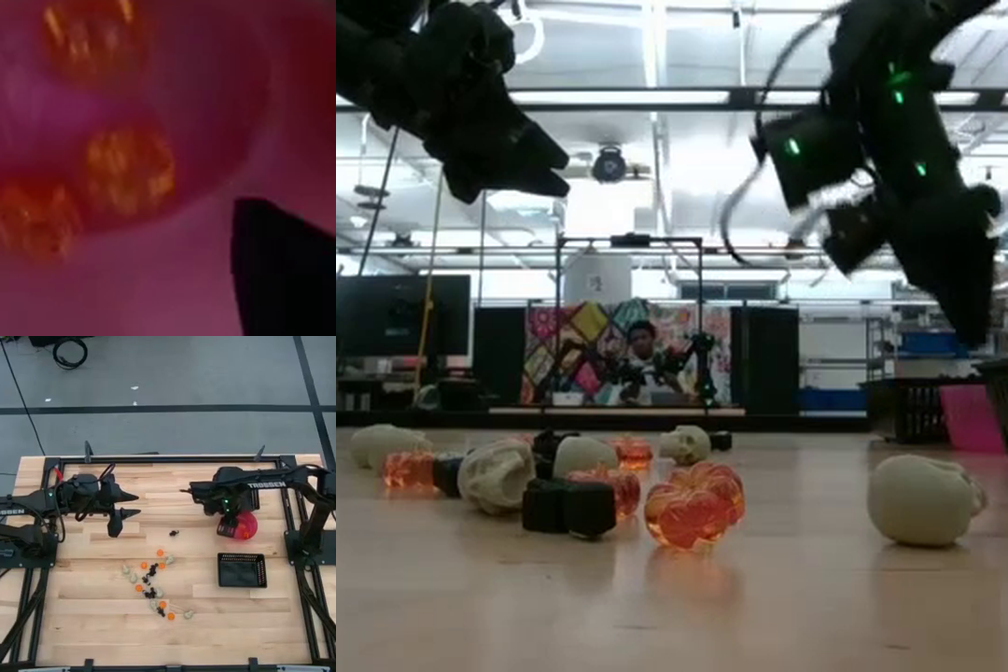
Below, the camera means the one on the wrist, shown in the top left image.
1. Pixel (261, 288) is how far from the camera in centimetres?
10.0
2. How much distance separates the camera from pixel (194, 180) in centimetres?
19.6
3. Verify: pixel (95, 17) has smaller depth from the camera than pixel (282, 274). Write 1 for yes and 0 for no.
0
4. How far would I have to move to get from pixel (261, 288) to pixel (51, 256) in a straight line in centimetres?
10.6
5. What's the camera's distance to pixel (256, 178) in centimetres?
19.6
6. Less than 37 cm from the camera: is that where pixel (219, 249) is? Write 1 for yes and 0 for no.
1
